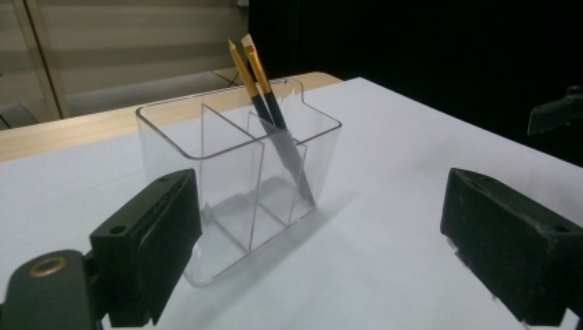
What's the distance to the spot at pixel column 102, row 43 from the camera position?

~1.234 m

The spot at pixel column 21, row 33 is how far from the camera?

~1.020 m

What is the depth value of the spot at pixel column 561, row 293?

~0.064 m

If you stretched a string from the spot at pixel column 102, row 43 straight to the spot at pixel column 411, row 230, how long would it be?

~1.436 m

Which is farther out, the spot at pixel column 59, row 197 or the spot at pixel column 151, row 286?

the spot at pixel column 59, row 197

How far back from the lens is the spot at pixel column 411, row 230?

~0.268 m

